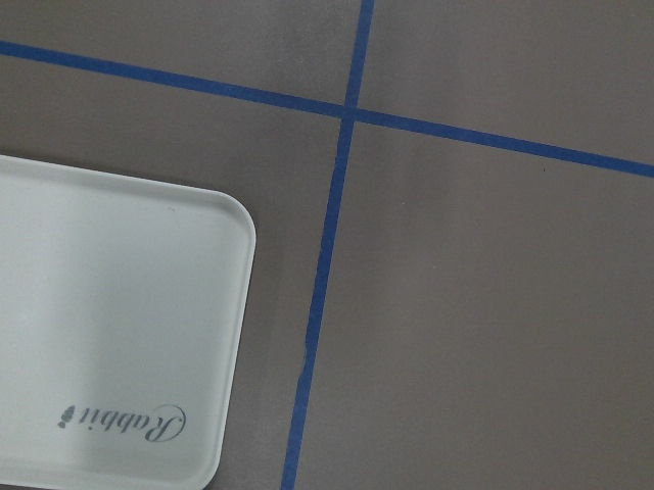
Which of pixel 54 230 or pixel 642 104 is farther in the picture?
pixel 642 104

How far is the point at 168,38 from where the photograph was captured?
1.178ft

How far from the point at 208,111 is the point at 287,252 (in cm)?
12.3

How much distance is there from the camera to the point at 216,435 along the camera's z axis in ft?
1.141

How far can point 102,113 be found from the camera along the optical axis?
1.156 ft

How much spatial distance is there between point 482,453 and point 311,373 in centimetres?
15.0

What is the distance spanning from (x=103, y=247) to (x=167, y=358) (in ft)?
0.310

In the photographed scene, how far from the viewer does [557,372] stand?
0.377 m

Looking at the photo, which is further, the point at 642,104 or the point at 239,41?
the point at 642,104

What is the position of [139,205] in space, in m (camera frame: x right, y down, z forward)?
(-0.139, -0.028, 0.350)

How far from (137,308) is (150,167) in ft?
0.346

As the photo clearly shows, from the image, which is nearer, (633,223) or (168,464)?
(168,464)

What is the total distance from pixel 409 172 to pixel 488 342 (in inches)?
5.87

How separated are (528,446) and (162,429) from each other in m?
0.282

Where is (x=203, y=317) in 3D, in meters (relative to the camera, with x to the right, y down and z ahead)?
(-0.092, 0.056, 0.351)

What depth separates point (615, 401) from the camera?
0.381 metres

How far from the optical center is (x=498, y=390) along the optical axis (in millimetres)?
372

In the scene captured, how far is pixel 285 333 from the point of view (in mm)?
358

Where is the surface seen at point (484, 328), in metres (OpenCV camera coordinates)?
(0.125, 0.067, 0.373)

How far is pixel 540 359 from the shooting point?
0.376m

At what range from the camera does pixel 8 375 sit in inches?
13.25
